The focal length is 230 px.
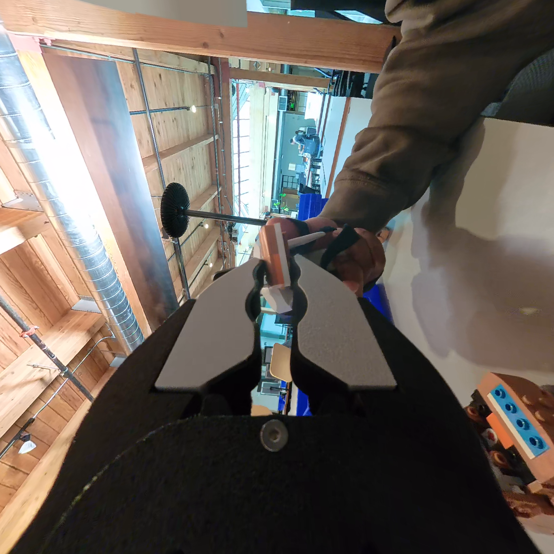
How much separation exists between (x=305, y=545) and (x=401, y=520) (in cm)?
1.7

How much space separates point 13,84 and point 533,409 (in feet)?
7.420

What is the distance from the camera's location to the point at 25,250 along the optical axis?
218.4cm

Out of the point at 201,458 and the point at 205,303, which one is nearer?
the point at 201,458

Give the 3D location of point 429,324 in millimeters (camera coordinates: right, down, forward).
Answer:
(172, 54, 263)

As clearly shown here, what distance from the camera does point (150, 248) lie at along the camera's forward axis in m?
2.553

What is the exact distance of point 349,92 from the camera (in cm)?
212.8

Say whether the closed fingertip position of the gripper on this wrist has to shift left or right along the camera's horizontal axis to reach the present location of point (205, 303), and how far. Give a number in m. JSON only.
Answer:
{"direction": "left", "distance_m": 0.028}

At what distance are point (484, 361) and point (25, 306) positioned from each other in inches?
131.16

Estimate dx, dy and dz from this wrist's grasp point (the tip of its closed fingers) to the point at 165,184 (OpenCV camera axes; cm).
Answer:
(-198.2, -162.9, 398.8)

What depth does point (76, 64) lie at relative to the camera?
5.353 ft

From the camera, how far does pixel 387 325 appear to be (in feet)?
0.271

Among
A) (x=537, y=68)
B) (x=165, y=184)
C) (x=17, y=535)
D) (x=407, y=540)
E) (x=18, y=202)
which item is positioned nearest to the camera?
(x=407, y=540)

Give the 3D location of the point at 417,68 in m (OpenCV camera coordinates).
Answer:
(0.133, -0.197, 0.220)

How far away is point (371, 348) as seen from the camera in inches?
2.90

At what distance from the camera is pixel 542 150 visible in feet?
0.540

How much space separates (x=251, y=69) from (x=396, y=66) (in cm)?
626.1

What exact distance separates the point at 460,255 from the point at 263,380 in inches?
158.86

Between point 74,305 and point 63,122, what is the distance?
1973mm

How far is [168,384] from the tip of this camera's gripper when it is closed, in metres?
0.094

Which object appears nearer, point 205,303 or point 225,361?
point 225,361

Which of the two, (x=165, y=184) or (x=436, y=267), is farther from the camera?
(x=165, y=184)

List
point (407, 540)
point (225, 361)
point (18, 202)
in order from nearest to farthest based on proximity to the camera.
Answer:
point (407, 540) < point (225, 361) < point (18, 202)

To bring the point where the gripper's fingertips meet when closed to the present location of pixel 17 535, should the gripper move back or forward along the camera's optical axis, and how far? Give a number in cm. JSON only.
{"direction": "forward", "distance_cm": 204.1}

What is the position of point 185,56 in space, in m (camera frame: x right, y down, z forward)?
(-1.604, -3.858, 4.070)

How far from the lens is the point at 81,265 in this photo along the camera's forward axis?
6.474 feet

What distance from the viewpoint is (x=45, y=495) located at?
2408 mm
